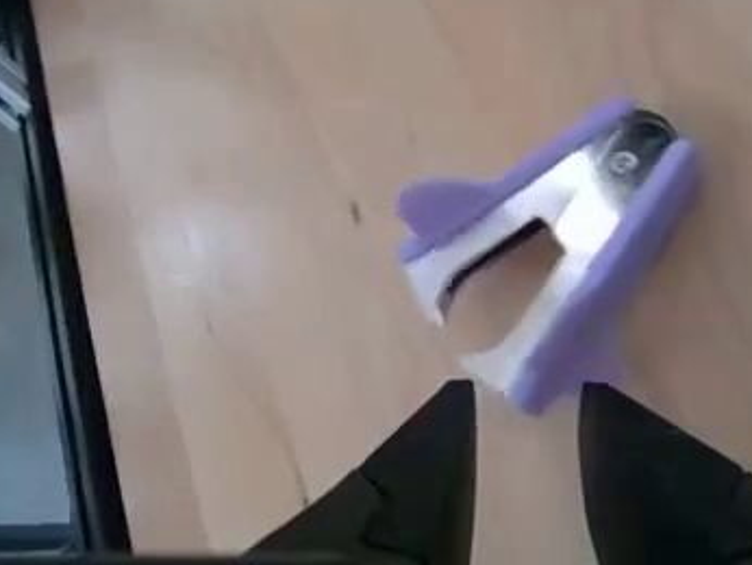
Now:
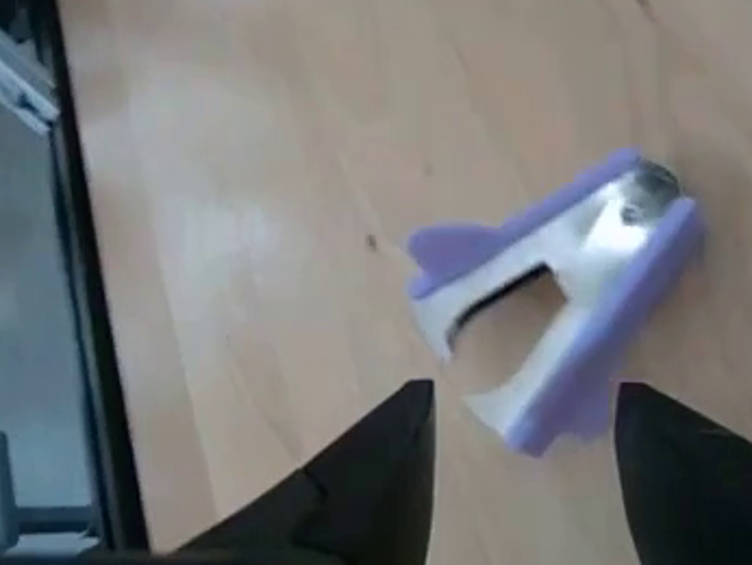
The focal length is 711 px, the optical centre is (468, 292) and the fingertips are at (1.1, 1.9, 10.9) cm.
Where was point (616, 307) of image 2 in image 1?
[614, 258]
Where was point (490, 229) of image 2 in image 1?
[481, 184]
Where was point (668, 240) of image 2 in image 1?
[665, 186]
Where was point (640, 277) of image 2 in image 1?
[637, 225]
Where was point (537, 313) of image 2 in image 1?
[531, 270]
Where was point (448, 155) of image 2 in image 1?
[433, 119]
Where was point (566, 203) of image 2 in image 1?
[560, 154]
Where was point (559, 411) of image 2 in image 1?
[560, 368]
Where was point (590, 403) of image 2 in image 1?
[590, 358]
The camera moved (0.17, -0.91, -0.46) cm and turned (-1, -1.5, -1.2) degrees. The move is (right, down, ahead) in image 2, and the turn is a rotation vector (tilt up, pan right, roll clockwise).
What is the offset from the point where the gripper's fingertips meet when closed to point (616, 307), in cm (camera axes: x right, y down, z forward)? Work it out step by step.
Same point in image 1: (614, 258)
Lens distortion: small
With the camera's turn undone = (614, 258) rotated by (1, 1.5, 1.2) degrees = (634, 249)
Disparity in y = 249 - 307 = -58 px
Pixels from centre = 249 - 292 = -43 px
Depth = (focal length * move down - pixels from centre * move ahead) / disparity = (711 * (-0.91) - (-43) * (-0.46)) / (-58) = (-647.01 - 19.78) / (-58) = -666.79 / (-58) = 11.5 cm
Right of the camera = (x - centre x) * depth / focal length = (616 - 468) * 11.5 / 711 = 2.4 cm
Down from the camera = (y - centre y) * depth / focal length = (307 - 292) * 11.5 / 711 = 0.2 cm
From the fingertips = (right, down, depth) - fingertips = (2.4, 0.2, 11.5) - (1.1, 1.9, 10.9) = (1.3, -1.7, 0.6) cm
Would closing now pinch that exact spot? maybe
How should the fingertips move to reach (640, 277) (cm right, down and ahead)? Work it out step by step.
Same point in image 1: (637, 225)
Lens distortion: small
With the camera's turn undone = (637, 225) rotated by (1, 1.5, 1.2) degrees = (659, 216)
Disparity in y = 216 - 277 = -61 px
Pixels from centre = 216 - 292 = -76 px
Depth = (focal length * move down - pixels from centre * move ahead) / disparity = (711 * (-0.91) - (-76) * (-0.46)) / (-61) = (-647.01 - 34.96) / (-61) = -681.97 / (-61) = 11.2 cm
Right of the camera = (x - centre x) * depth / focal length = (640 - 468) * 11.2 / 711 = 2.7 cm
Down from the camera = (y - centre y) * depth / focal length = (277 - 292) * 11.2 / 711 = -0.2 cm
From the fingertips = (right, down, depth) - fingertips = (2.7, -0.2, 11.2) - (1.1, 1.9, 10.9) = (1.6, -2.1, 0.3) cm
Would closing now pinch that exact spot? no
